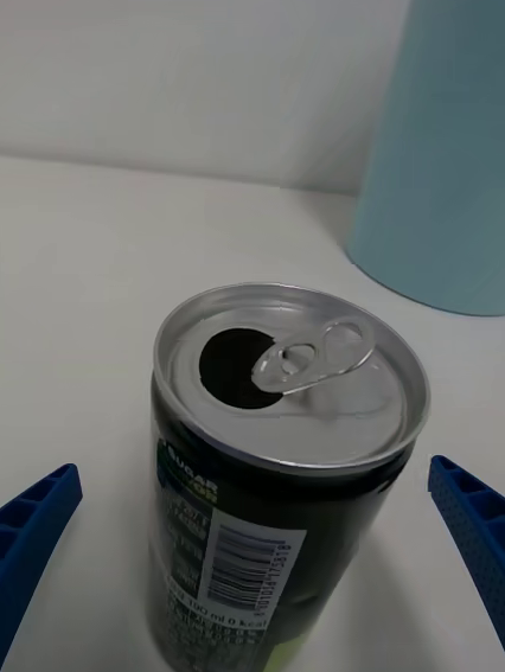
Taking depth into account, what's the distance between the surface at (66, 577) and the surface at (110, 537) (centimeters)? 1.8 cm
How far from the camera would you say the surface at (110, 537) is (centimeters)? 16.1 cm
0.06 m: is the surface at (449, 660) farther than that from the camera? Yes
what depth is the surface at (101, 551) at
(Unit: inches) 6.2 in
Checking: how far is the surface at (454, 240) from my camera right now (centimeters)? 29.1 cm
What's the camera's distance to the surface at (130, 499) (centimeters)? 17.4 cm
